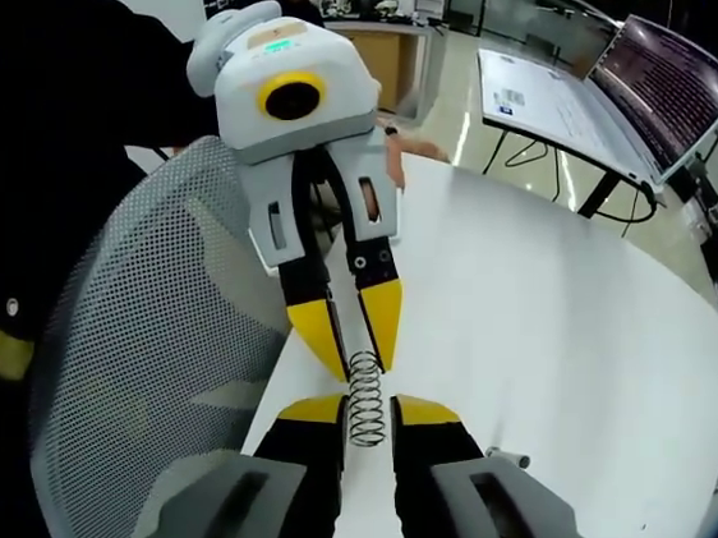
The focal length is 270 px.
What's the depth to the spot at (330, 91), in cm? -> About 9.5 cm.
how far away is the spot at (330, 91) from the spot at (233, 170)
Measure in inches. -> Just about 4.9 in.
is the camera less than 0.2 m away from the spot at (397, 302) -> Yes
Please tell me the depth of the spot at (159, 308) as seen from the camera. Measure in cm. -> 16.3 cm.
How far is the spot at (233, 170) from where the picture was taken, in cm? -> 18.4 cm from the camera.
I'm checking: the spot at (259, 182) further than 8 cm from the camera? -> Yes
